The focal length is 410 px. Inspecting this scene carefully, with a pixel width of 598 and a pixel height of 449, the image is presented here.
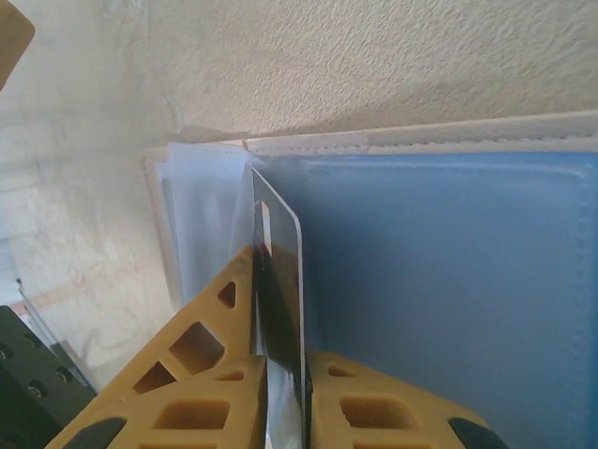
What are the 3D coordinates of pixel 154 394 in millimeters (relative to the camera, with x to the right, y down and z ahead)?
(-25, 29, 70)

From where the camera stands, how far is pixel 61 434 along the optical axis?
0.08 meters

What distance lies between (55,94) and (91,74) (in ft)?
0.21

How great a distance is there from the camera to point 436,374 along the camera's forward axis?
8.9 centimetres

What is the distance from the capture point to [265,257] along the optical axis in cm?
10.9

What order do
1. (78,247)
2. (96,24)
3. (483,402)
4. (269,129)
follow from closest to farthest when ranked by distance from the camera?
(483,402) → (269,129) → (96,24) → (78,247)

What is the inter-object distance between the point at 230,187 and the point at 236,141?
15 mm

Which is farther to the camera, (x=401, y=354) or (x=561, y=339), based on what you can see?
(x=401, y=354)

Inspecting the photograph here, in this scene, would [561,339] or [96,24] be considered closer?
[561,339]

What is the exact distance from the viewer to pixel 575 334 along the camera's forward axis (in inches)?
2.57

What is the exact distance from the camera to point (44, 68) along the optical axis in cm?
23.6

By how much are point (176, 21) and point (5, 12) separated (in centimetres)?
4.7

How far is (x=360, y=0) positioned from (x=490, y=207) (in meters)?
0.05

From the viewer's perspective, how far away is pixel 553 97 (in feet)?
0.20

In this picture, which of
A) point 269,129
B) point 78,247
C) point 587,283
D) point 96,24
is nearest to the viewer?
point 587,283

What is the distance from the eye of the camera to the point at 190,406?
7.1 cm

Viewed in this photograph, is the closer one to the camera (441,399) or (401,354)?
(441,399)

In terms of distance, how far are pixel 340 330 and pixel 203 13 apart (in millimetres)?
96

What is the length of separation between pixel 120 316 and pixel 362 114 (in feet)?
0.76

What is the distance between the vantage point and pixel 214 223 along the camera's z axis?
13.7 centimetres

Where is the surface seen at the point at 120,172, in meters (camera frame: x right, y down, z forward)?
(-0.085, -0.025, 0.192)

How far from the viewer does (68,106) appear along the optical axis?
0.726 feet

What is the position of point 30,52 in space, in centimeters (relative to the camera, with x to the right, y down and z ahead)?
(-16.6, -10.6, 24.6)
